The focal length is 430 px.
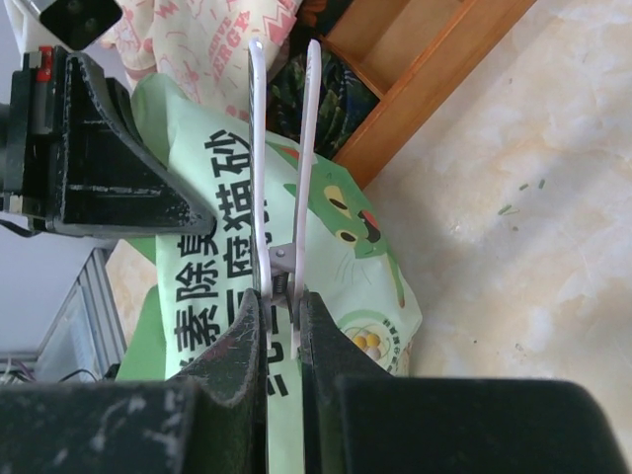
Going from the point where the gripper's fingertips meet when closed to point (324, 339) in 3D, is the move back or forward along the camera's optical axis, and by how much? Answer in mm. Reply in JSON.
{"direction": "back", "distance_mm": 50}

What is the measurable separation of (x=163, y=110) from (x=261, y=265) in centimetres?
16.6

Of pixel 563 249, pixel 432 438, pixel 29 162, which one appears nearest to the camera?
pixel 432 438

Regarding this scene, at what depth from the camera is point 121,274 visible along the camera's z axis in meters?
0.615

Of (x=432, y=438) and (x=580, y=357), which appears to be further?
(x=580, y=357)

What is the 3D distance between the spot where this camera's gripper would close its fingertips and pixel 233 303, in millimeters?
77

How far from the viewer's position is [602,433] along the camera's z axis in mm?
32

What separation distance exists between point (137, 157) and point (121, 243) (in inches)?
17.30

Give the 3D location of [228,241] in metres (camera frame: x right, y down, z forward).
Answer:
(-0.048, 0.002, 0.231)

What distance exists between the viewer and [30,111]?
0.219 metres

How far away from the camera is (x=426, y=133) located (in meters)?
0.321

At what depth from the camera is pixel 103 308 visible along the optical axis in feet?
2.078

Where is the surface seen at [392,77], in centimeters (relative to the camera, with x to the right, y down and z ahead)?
(6.1, -12.7, 34.2)

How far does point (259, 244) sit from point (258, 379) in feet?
0.217

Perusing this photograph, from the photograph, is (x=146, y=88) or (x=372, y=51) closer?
(x=146, y=88)

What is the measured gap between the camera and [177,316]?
21.6cm

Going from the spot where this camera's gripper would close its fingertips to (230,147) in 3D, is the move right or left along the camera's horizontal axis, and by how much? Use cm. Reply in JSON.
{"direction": "left", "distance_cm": 4.0}

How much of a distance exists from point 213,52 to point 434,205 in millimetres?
195

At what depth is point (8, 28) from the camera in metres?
0.439

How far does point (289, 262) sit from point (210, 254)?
106 millimetres

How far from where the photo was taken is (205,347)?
207 mm

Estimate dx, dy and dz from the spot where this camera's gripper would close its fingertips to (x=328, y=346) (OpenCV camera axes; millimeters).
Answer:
(11, 2, -55)

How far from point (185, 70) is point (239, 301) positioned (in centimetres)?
23.0

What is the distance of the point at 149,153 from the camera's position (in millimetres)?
242

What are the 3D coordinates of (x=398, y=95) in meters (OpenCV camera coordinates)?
(0.055, -0.095, 0.288)

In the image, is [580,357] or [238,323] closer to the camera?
[238,323]

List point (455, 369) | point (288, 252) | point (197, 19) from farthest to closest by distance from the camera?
point (197, 19) > point (455, 369) > point (288, 252)
